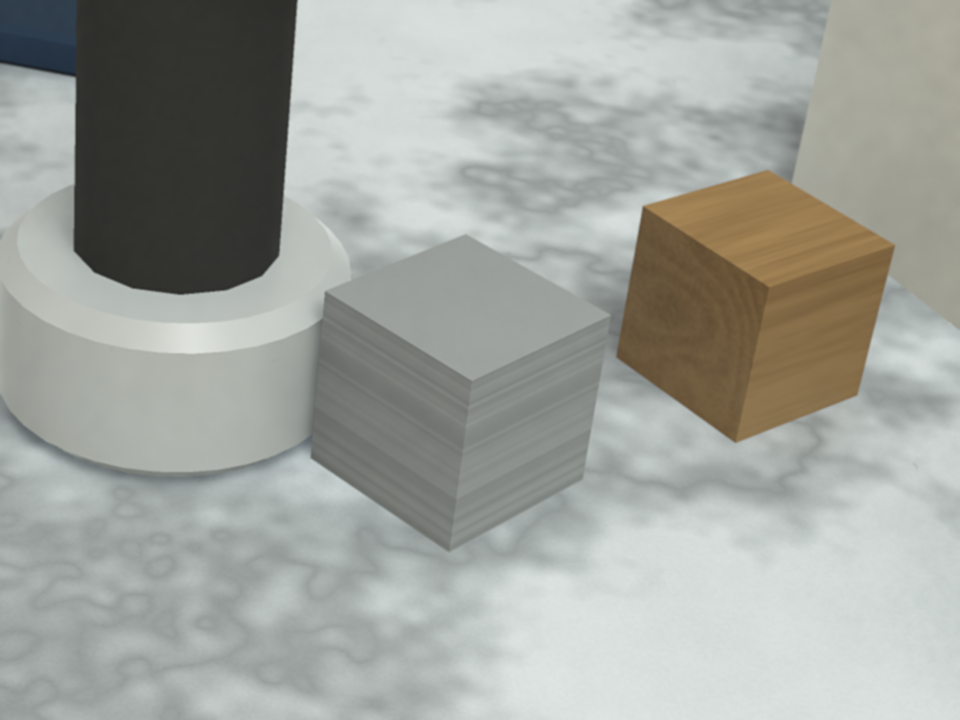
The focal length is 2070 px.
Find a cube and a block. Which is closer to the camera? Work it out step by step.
Cube: pixel (752, 302), depth ≈ 42.1 cm
Block: pixel (456, 388), depth ≈ 37.6 cm
Comparison: 37.6 < 42.1
Closer: block
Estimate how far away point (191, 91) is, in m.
0.371
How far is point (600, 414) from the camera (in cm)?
43.9
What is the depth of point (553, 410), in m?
0.397
